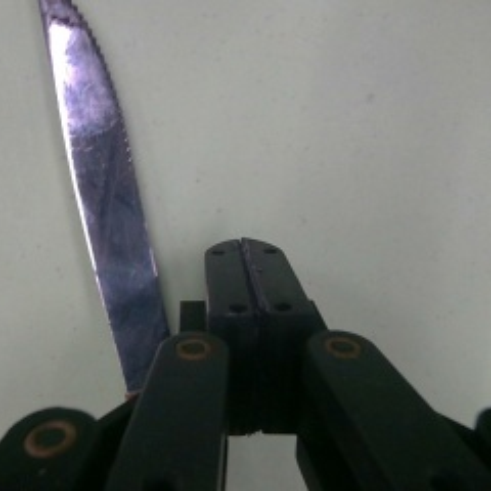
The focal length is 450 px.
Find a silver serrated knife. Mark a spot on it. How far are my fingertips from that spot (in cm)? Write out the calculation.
Where the fingertips would meet: at (242, 275), depth ≈ 11.4 cm
Silver serrated knife: at (91, 117), depth ≈ 11.9 cm
Forward = object depth - fingertip depth = 11.9 - 11.4 = 0.5 cm
Right of the fingertips ≈ -4.0 cm
Down from the fingertips ≈ -4.2 cm
Straight-line distance = sqrt(forward^2 + right^2 + down^2) = sqrt(0.5^2 + (-4.0)^2 + (-4.2)^2) = 5.8 cm
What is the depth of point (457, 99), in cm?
14.2
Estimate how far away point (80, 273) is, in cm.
11.3
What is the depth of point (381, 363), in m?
0.07
